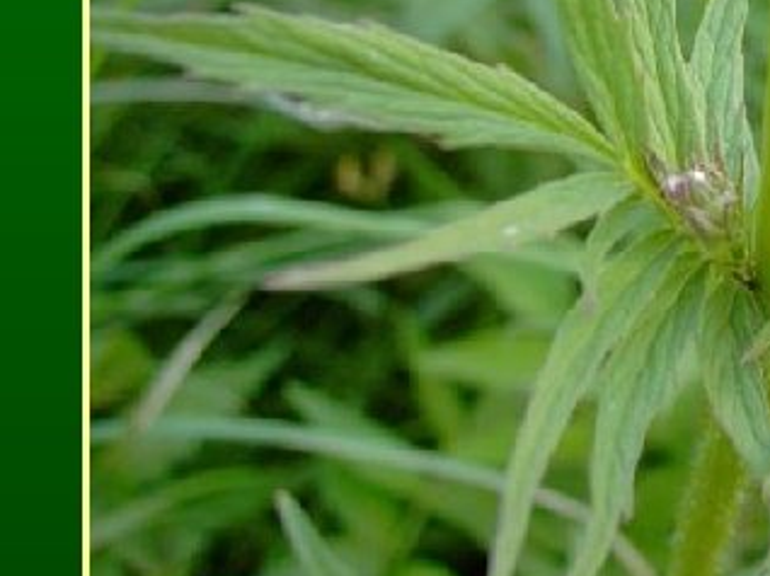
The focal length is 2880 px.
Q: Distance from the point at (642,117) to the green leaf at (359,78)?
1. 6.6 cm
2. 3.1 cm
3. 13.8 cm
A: 2
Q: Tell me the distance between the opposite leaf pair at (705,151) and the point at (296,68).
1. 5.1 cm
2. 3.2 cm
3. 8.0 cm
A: 1
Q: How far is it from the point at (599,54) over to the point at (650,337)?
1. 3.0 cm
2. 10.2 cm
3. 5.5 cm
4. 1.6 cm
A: 1
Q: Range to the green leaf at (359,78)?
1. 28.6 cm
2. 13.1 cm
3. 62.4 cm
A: 1
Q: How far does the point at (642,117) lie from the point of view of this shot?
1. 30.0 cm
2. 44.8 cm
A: 1
